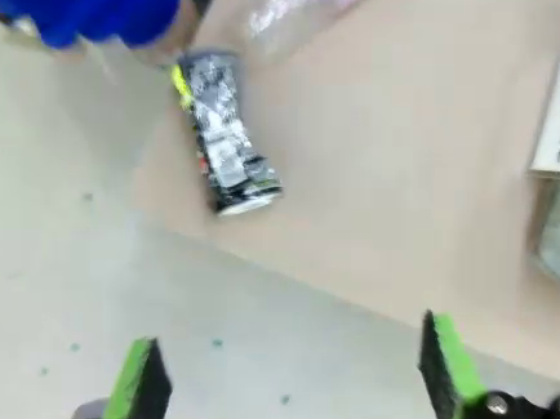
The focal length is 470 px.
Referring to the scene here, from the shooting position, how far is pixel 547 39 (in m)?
0.35

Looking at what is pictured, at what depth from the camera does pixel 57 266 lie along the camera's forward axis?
1.20 meters

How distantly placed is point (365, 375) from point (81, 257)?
2.801 feet

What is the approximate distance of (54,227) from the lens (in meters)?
1.21

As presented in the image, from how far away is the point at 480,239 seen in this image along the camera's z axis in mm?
349

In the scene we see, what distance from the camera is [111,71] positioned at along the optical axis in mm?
1224

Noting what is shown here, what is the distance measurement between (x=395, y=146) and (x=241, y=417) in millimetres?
1094

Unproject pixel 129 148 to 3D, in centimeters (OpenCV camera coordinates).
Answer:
(-40.7, -16.6, 121.8)

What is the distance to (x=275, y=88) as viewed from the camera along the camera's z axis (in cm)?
34.8

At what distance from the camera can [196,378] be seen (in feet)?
3.99

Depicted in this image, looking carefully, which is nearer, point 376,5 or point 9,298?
point 376,5

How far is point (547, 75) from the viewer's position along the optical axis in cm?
35.4

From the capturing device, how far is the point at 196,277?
3.994ft

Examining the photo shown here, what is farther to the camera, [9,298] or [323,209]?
[9,298]

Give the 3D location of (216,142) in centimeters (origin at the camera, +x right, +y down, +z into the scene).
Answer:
(-4.2, -4.4, 30.1)

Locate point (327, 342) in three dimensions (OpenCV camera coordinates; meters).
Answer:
(0.129, 0.360, 1.231)

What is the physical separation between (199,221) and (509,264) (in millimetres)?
249

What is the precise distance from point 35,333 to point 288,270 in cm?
115.9

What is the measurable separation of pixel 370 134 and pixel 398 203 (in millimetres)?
56

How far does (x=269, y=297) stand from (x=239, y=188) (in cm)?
96.2

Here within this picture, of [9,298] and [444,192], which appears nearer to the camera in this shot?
[444,192]
